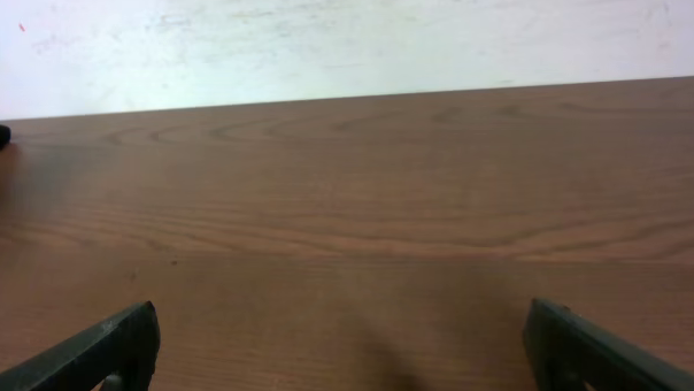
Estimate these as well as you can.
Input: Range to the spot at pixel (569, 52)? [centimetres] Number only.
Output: 52.4
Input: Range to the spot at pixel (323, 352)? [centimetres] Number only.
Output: 25.6
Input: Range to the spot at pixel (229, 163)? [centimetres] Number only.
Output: 48.3
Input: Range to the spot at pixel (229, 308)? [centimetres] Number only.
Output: 29.5
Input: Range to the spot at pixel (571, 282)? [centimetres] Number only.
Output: 27.6
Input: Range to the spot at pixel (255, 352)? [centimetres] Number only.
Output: 26.2
